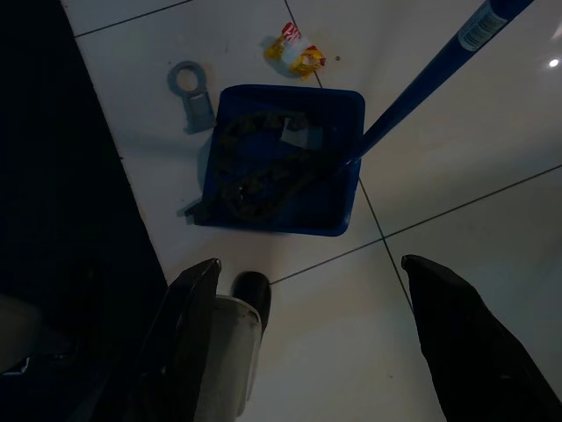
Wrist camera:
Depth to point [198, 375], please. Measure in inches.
Close to 3.5in.

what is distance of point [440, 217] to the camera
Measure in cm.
70.3cm, roughly.

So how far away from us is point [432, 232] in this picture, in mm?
Point [432, 232] sits about 698mm away.

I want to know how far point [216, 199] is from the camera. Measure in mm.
Close to 646mm.

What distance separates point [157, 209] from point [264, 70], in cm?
Roughly 34.3cm.

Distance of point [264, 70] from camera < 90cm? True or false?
true

